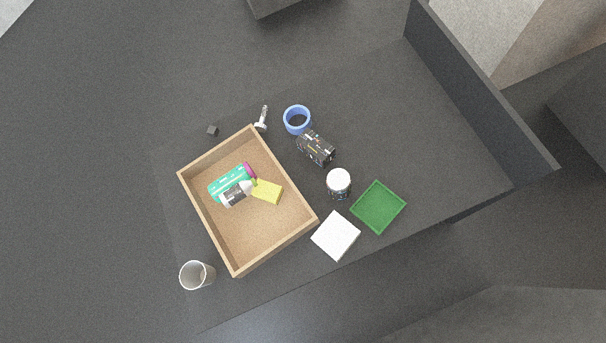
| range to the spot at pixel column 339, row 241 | 87.9 cm |
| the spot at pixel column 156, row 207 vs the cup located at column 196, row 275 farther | the spot at pixel column 156, row 207 |
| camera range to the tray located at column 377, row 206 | 97.0 cm |
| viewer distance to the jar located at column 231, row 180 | 98.7 cm |
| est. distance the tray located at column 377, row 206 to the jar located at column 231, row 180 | 47.4 cm |
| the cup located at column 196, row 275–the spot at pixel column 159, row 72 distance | 164.2 cm |
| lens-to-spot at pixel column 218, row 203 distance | 104.4 cm |
